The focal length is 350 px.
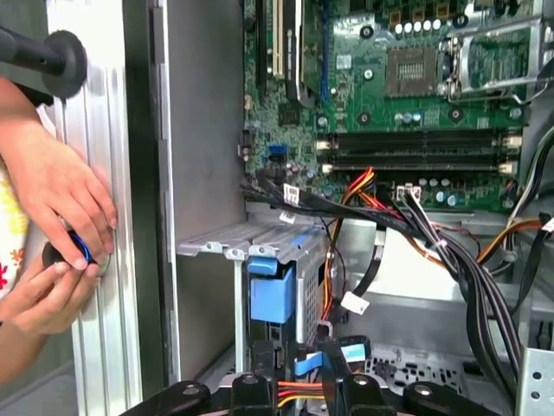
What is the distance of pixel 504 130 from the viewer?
26.6cm

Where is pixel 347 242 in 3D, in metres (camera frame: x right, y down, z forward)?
(0.072, 0.030, 0.343)

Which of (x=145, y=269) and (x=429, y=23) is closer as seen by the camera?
(x=145, y=269)

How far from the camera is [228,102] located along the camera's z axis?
320mm

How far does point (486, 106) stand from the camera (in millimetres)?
276

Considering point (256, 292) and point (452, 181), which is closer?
point (256, 292)

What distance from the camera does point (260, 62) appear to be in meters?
0.331

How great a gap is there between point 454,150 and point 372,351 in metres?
0.206

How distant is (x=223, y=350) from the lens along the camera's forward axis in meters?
0.323

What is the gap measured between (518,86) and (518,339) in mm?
183

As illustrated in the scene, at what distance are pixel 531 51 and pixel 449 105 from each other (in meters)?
0.062

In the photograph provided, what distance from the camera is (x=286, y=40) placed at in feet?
0.843

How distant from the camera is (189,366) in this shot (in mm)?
267

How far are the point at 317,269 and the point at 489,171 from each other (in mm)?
164

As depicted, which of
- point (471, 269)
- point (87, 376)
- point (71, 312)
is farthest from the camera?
point (87, 376)

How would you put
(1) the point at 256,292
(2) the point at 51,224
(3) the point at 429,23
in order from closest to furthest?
(1) the point at 256,292, (3) the point at 429,23, (2) the point at 51,224

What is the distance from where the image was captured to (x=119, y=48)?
411mm

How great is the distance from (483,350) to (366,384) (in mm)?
137

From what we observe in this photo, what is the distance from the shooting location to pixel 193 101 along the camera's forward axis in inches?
10.51

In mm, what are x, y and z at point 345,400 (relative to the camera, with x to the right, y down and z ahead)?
(21, 56, 100)

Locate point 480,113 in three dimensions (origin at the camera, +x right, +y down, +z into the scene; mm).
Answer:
(168, -80, 278)

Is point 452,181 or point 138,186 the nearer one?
point 138,186

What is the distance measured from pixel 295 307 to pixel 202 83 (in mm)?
189
